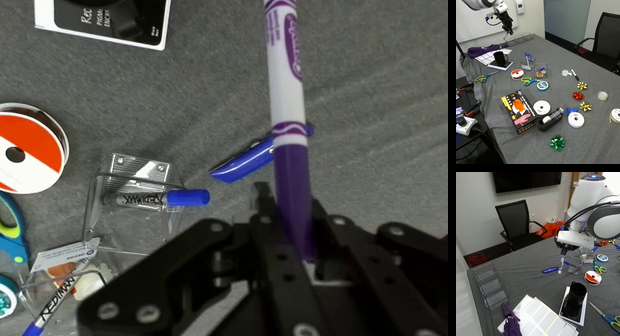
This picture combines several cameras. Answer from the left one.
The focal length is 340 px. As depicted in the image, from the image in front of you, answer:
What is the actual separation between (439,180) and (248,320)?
56.5 cm

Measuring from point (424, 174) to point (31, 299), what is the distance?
0.599 m

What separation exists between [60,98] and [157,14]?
143mm

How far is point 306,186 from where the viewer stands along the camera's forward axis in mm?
140

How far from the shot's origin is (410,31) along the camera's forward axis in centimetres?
40.6

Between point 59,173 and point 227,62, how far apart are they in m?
0.231

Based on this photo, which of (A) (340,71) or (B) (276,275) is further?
(A) (340,71)

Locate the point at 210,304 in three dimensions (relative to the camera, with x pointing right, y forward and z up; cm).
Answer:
(-0.4, 11.5, -4.6)

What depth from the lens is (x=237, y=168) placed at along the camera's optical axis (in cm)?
44.4

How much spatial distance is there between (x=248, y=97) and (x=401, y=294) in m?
0.352

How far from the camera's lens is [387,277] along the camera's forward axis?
0.090 metres

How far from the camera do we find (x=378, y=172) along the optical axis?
0.506m

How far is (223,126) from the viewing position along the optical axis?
429 mm

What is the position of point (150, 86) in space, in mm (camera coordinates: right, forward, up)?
(-83, 389, 93)

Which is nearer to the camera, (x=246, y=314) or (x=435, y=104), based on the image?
(x=246, y=314)

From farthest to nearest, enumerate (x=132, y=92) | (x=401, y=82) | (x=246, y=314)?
(x=401, y=82)
(x=132, y=92)
(x=246, y=314)

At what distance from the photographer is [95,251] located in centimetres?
45.9

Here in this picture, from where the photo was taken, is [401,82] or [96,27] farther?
[401,82]

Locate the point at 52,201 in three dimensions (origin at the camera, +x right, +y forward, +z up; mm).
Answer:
(-222, 444, -43)

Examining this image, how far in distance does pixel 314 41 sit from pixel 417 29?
128mm

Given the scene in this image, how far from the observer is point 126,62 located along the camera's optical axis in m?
0.372

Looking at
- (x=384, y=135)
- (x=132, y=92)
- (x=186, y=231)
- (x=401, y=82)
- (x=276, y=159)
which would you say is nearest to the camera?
(x=186, y=231)

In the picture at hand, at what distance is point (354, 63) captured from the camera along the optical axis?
41.4 cm
